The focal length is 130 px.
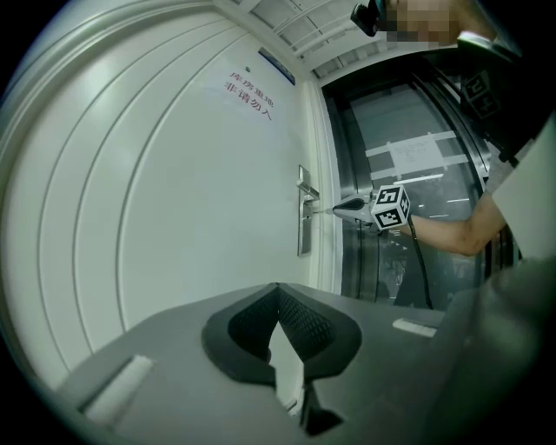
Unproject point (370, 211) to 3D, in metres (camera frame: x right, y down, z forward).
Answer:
(0.229, -0.020, 0.284)

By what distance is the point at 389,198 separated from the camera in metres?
0.24

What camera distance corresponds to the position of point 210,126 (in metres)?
0.24

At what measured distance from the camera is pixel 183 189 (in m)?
0.20

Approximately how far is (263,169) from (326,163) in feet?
1.20

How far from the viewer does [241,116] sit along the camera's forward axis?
297mm

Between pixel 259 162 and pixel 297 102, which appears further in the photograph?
pixel 297 102

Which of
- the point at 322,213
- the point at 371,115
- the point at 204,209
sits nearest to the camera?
the point at 204,209

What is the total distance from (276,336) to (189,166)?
474mm

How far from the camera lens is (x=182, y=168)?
200mm

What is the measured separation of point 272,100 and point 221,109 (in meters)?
0.26

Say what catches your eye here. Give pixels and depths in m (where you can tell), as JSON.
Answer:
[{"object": "lever handle", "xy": [307, 189], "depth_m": 0.384}, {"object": "key", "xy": [327, 211]}, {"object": "metal lock plate", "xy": [303, 228], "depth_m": 0.440}]

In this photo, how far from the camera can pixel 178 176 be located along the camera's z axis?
195 mm

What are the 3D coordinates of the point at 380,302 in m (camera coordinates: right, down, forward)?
(0.584, 0.472, 0.561)

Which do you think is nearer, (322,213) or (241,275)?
(241,275)

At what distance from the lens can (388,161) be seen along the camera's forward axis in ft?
2.13

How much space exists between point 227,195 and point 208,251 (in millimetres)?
119

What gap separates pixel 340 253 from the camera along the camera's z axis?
24.83 inches
